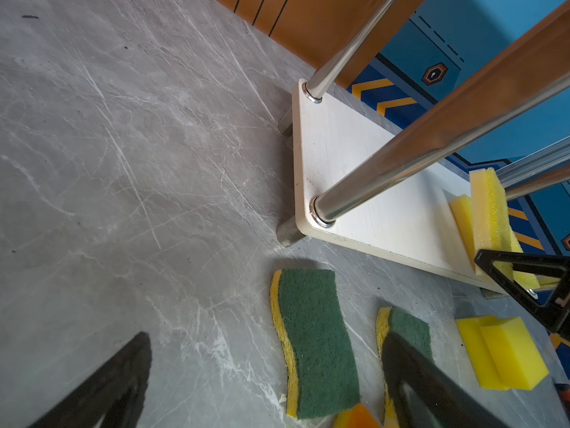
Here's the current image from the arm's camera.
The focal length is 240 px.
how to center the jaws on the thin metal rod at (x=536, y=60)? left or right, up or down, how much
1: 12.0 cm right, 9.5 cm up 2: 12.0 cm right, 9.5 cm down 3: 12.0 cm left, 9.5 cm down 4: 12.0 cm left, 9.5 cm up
1
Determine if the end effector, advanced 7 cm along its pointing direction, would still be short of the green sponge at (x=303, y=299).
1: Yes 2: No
1
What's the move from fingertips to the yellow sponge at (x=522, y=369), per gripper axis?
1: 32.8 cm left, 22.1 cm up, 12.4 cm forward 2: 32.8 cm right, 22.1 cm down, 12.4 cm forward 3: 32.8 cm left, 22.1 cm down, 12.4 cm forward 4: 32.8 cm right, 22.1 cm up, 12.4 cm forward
2
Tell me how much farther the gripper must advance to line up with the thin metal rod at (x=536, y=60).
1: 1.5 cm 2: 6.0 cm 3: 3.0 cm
2
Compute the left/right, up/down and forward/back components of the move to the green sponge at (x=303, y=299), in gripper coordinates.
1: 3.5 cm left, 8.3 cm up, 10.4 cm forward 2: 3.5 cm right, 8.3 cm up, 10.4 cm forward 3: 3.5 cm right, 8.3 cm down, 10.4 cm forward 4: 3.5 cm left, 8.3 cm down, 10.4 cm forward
3
